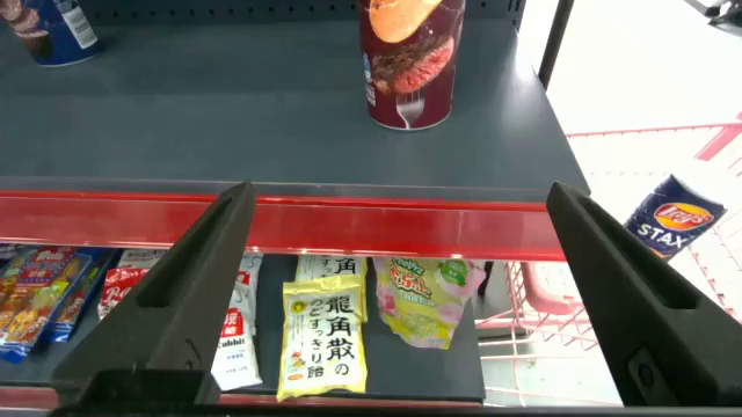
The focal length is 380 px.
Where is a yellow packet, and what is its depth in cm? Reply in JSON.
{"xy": [325, 336], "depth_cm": 57.1}
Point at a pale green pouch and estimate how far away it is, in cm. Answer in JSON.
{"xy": [423, 302], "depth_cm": 51.1}
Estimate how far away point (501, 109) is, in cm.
29.0
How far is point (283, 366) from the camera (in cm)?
55.1
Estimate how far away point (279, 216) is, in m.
0.24
